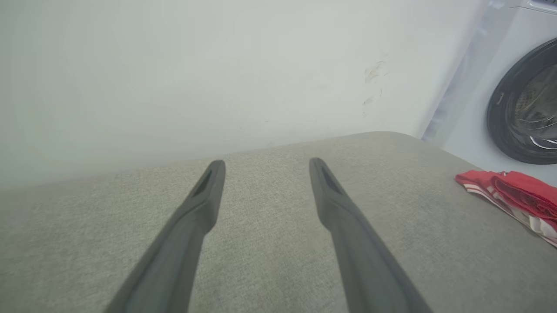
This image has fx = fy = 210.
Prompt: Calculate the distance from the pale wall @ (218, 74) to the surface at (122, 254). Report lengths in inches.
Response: 14.3 in or so.

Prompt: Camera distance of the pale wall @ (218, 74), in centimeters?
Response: I'd say 44.4 cm.

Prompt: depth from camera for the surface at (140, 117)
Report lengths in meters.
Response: 0.410 m or so.

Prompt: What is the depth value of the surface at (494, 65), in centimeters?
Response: Estimated at 74.8 cm.

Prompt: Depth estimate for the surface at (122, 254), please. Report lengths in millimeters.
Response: Around 176 mm.

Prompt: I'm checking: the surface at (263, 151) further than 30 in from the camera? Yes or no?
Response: No.

